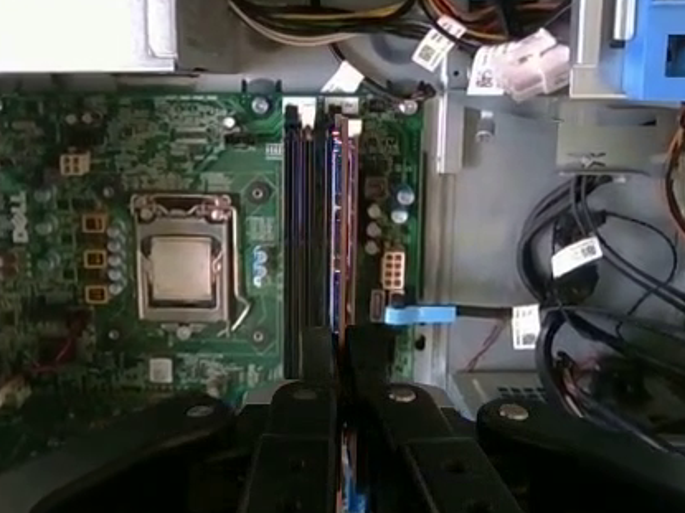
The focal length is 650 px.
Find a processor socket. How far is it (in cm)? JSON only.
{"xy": [184, 231], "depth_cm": 32.7}
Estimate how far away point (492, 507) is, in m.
0.08
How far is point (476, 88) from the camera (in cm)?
21.9
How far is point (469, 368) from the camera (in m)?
0.36
